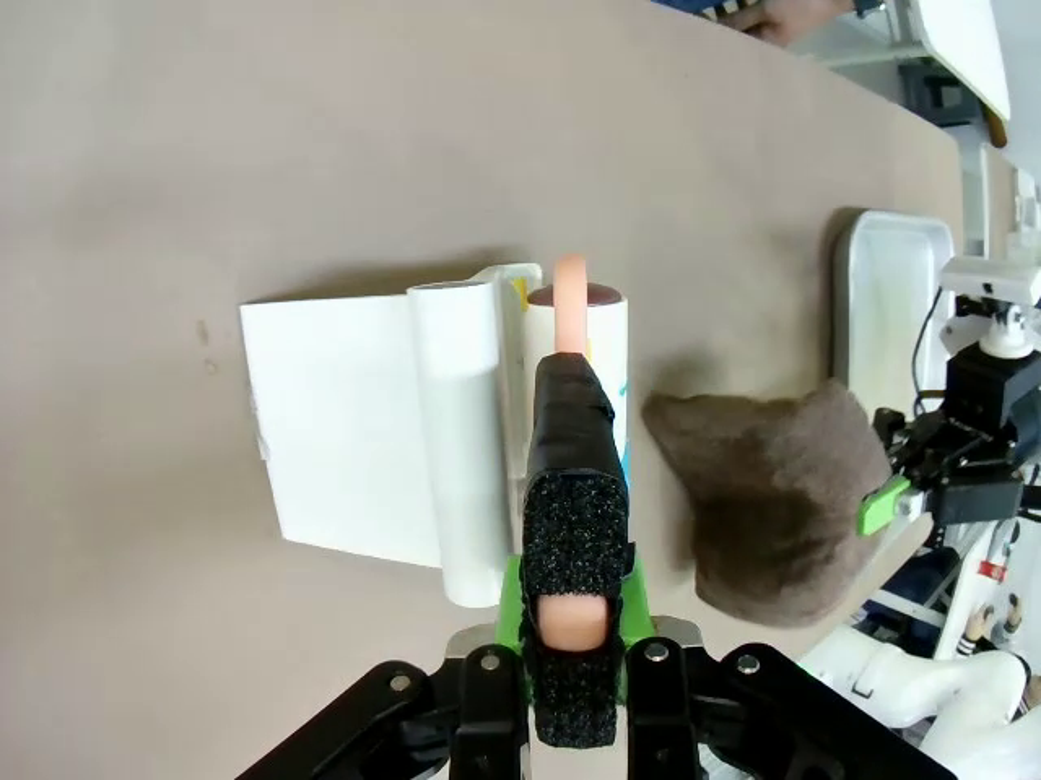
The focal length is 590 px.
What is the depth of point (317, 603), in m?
0.26
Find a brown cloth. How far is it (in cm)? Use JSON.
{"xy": [778, 475], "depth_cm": 29.2}
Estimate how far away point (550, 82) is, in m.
0.27
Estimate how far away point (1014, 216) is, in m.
1.37
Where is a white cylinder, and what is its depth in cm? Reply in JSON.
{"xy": [452, 316], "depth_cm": 16.6}
